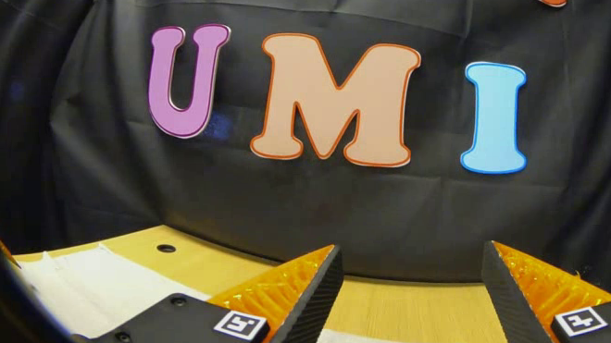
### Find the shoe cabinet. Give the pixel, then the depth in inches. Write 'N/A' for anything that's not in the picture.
N/A

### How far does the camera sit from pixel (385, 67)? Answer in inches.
As far as I can tell, pixel (385, 67) is 22.0 inches from the camera.

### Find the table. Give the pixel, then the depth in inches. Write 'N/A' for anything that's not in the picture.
(392, 314), 20.4 inches

